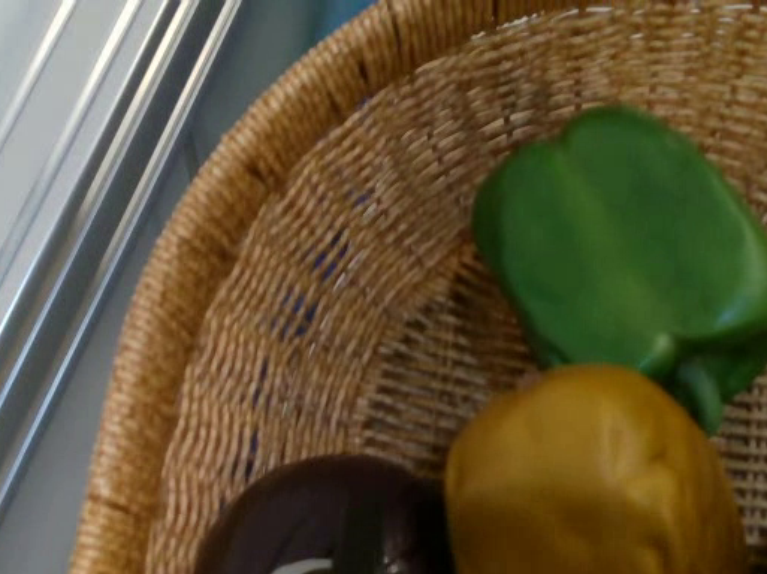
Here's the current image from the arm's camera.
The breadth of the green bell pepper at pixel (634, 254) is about 0.086 m.
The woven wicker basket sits 0.241 m from the camera.
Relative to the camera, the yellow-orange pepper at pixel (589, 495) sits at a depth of 0.176 m.
